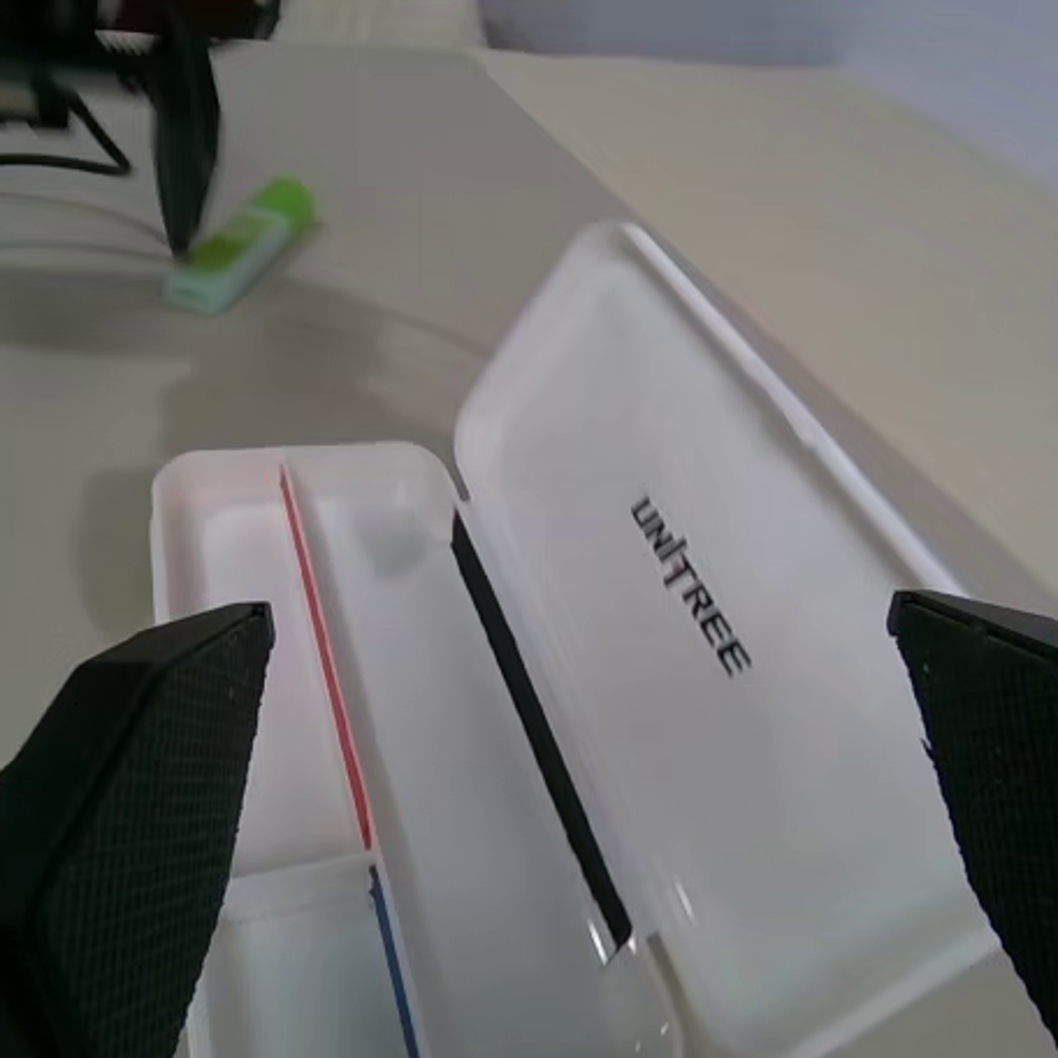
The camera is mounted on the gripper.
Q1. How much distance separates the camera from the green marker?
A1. About 365 mm

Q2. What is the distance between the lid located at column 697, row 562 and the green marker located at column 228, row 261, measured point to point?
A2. About 249 mm

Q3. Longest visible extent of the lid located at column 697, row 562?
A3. About 197 mm

